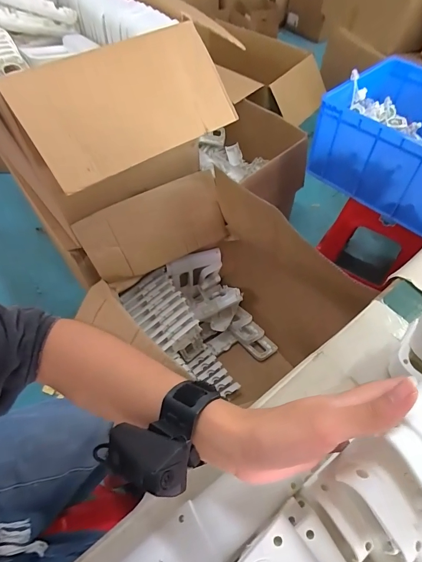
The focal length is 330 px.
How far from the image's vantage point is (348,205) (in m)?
1.109

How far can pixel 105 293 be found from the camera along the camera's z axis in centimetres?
101.9

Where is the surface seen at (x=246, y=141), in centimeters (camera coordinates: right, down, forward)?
(16.5, -61.0, 154.2)

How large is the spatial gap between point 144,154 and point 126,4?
17.65 inches

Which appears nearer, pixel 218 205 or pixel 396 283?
pixel 396 283

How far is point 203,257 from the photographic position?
1.232 metres

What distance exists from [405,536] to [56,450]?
0.511m

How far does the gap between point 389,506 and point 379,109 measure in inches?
45.90

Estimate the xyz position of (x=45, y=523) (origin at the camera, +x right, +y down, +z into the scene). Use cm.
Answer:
(-27.1, 40.3, 52.3)

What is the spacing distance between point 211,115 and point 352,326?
1.794 ft

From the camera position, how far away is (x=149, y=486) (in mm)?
197

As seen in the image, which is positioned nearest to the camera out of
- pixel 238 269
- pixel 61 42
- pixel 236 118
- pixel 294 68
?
pixel 236 118

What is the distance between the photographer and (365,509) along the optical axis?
0.239m

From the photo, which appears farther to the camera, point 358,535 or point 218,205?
point 218,205

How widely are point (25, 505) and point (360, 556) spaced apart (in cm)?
51.4

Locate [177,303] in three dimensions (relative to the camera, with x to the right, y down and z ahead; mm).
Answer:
(-106, 83, 1103)

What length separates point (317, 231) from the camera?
186.1cm

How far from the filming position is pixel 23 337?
1.021ft

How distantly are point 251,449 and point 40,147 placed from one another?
671mm

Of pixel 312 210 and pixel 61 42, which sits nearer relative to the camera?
pixel 61 42

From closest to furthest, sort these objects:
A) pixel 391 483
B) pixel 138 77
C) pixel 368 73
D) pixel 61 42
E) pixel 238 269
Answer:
1. pixel 391 483
2. pixel 138 77
3. pixel 61 42
4. pixel 368 73
5. pixel 238 269

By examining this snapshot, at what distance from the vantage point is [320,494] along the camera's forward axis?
25.9 centimetres

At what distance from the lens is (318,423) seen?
196mm
